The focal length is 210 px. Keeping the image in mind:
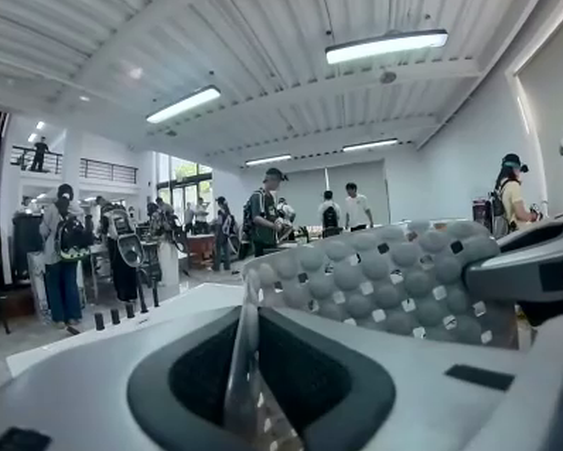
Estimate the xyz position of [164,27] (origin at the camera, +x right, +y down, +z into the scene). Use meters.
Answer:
(-1.029, -1.819, 1.301)

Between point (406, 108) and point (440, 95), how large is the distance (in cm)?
68.0

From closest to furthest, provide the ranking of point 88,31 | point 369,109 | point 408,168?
point 88,31 → point 369,109 → point 408,168

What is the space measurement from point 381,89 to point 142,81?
3.474 meters

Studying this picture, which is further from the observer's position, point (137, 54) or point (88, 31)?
point (137, 54)

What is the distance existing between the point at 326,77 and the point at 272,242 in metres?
2.322

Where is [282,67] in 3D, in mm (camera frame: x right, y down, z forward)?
(55, -1938, 2228)

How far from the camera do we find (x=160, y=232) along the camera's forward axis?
326.3 centimetres

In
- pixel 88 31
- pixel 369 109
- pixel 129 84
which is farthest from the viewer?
pixel 369 109

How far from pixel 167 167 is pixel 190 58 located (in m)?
3.240

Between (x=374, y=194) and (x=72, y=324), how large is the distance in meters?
5.971

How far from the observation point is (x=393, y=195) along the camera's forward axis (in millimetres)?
4939

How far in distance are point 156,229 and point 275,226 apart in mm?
2171

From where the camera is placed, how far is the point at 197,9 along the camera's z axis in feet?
3.929

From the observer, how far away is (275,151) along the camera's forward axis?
4.741 meters

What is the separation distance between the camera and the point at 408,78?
88.72 inches

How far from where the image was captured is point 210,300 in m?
1.440

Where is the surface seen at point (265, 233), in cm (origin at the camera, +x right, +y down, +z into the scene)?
(-19.1, 10.3, 253.6)

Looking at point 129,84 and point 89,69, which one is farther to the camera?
point 129,84

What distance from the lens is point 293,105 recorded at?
3.259 m

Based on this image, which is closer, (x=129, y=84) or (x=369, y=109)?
(x=129, y=84)

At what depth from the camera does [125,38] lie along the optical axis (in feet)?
3.862

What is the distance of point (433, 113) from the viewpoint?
12.197ft
